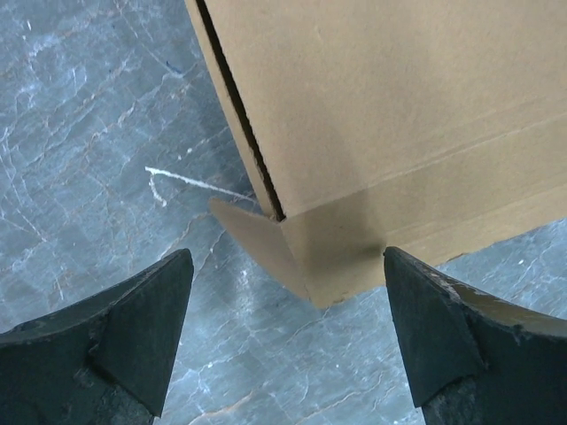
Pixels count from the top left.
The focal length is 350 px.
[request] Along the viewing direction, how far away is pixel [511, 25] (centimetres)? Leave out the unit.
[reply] 13.2
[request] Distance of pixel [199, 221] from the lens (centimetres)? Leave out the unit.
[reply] 20.4
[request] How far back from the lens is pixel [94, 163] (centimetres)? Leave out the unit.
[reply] 20.3
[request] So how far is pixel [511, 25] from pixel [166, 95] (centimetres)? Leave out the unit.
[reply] 17.3
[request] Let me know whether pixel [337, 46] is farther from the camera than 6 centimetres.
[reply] Yes.
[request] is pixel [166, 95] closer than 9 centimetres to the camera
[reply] No.
